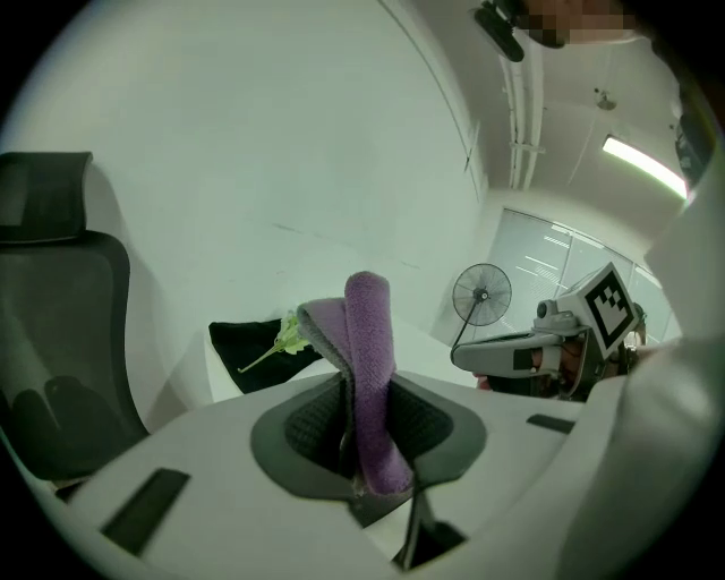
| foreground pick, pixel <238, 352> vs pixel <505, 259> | Pixel <238, 352> |
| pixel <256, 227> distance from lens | 38.6 centimetres |
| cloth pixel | <368, 364> |
